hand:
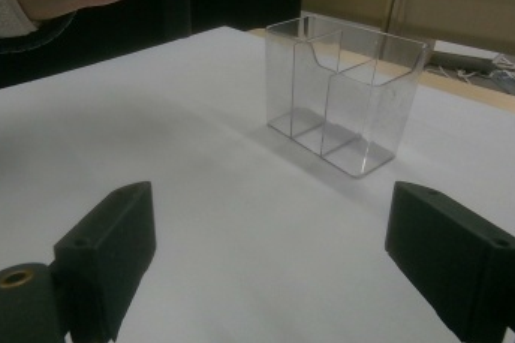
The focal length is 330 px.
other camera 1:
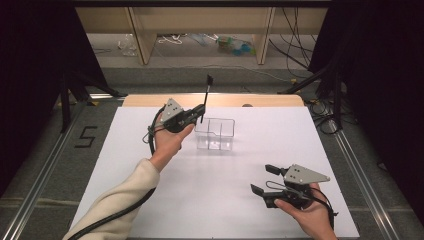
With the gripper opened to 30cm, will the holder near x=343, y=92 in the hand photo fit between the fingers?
Yes.

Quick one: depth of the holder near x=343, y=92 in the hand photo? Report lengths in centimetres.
25.0

